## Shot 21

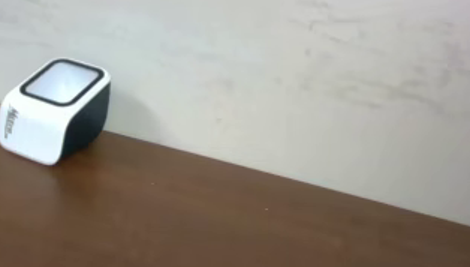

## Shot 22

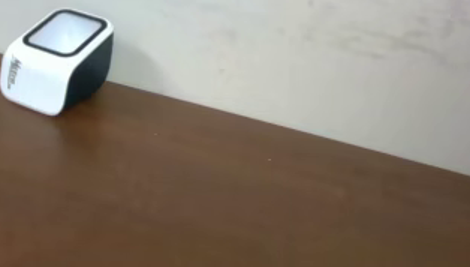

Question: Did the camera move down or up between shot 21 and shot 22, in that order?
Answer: Down.

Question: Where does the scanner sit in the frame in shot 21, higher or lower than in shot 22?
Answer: Lower.

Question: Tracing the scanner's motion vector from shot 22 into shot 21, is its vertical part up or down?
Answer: Down.

